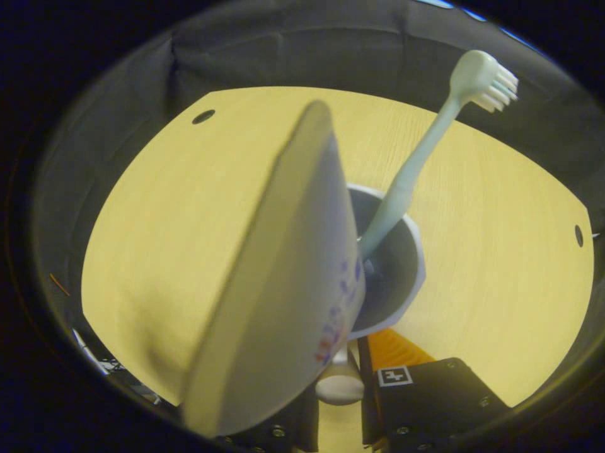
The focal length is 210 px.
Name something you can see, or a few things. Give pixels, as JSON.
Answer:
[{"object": "white bowl", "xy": [273, 277]}]

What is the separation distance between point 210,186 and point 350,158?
7.42 inches

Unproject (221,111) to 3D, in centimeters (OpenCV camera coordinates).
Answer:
(-18.0, -26.5, 32.9)

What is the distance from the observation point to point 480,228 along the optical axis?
0.564ft

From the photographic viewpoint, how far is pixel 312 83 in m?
0.375

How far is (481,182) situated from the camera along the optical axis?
19.1 cm

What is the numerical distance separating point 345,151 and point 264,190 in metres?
0.115

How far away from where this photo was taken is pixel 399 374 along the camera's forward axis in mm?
57

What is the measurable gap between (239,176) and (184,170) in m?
0.119

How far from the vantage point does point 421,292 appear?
0.543 ft

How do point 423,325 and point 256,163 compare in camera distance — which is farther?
point 256,163

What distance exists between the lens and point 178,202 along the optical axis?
0.831ft

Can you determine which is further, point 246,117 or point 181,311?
point 246,117

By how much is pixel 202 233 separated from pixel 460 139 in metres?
0.409

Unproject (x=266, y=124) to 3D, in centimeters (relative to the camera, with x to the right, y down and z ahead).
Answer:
(-6.4, -18.2, 28.2)

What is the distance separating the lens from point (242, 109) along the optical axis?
1.035 ft

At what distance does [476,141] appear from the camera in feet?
0.713

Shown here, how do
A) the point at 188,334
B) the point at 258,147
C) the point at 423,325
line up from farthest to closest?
1. the point at 258,147
2. the point at 188,334
3. the point at 423,325
